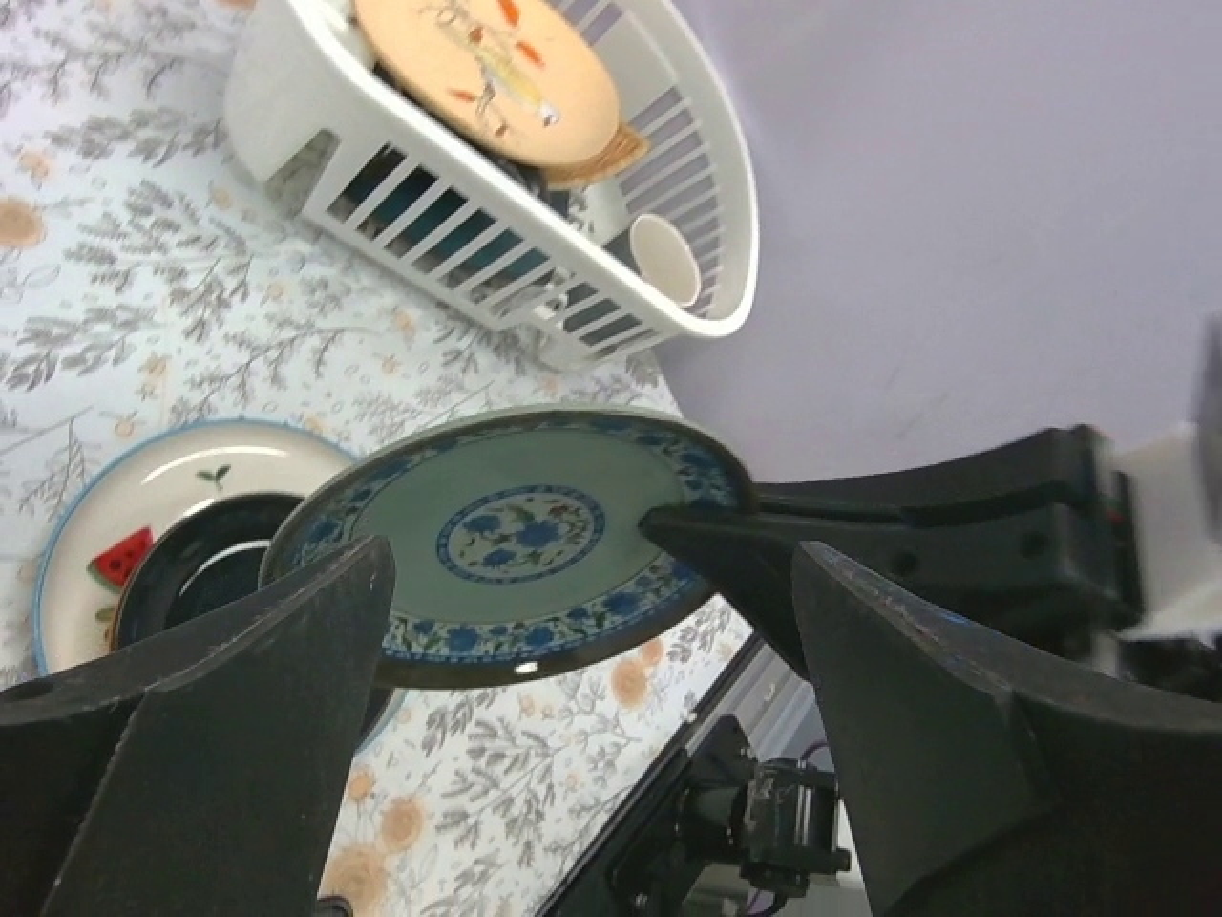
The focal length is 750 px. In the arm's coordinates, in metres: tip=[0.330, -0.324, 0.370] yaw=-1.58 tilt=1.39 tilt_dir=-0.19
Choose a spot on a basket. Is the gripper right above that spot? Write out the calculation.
Basket: at (333, 142)
Spot straight below the gripper: (123, 707)
Error right in the picture ≈ 0.012 m
Error up in the picture ≈ 0.325 m
Picture right, in the arm's axes = (cos(yaw), sin(yaw)) = (cos(-1.58), sin(-1.58)) = (-0.009, -1.000)
Picture up, in the arm's axes = (-sin(yaw), cos(yaw)) = (1.000, -0.009)
Move = error right × picture right + error up × picture up = 0.012 × (-0.009, -1.000) + 0.325 × (1.000, -0.009) = (0.325, -0.015) m
New position = tip + move = (0.330, -0.324) + (0.325, -0.015) = (0.655, -0.339) m
Length of the move = √(0.325² + (-0.015)²) = 0.325 m
Lined up (within 0.02 m)? 0.325 ≥ 0.02, so no
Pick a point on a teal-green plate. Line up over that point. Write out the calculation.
Teal-green plate: at (506, 511)
Spot straight below the gripper: (123, 707)
Error right in the picture ≈ 0.030 m
Error up in the picture ≈ 0.037 m
Picture right, in the arm's axes = (cos(yaw), sin(yaw)) = (cos(-1.58), sin(-1.58)) = (-0.009, -1.000)
Picture up, in the arm's axes = (-sin(yaw), cos(yaw)) = (1.000, -0.009)
Move = error right × picture right + error up × picture up = 0.030 × (-0.009, -1.000) + 0.037 × (1.000, -0.009) = (0.037, -0.030) m
New position = tip + move = (0.330, -0.324) + (0.037, -0.030) = (0.367, -0.354) m
Length of the move = √(0.037² + (-0.030)²) = 0.048 m
Lined up already (within 0.02 m)? 0.048 ≥ 0.02, so no
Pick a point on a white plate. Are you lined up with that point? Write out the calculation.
White plate: at (159, 482)
Spot straight below the gripper: (123, 707)
Error right in the picture ≈ -0.016 m (measured parallel to the ground, though from here the point appears right of the landing spot)
Error up in the picture ≈ 0.112 m
Picture right, in the arm's axes = (cos(yaw), sin(yaw)) = (cos(-1.58), sin(-1.58)) = (-0.009, -1.000)
Picture up, in the arm's axes = (-sin(yaw), cos(yaw)) = (1.000, -0.009)
Move = error right × picture right + error up × picture up = -0.016 × (-0.009, -1.000) + 0.112 × (1.000, -0.009) = (0.112, 0.015) m
New position = tip + move = (0.330, -0.324) + (0.112, 0.015) = (0.442, -0.309) m
Length of the move = √(0.112² + 0.015²) = 0.113 m
Lined up (within 0.02 m)? 0.113 ≥ 0.02, so no
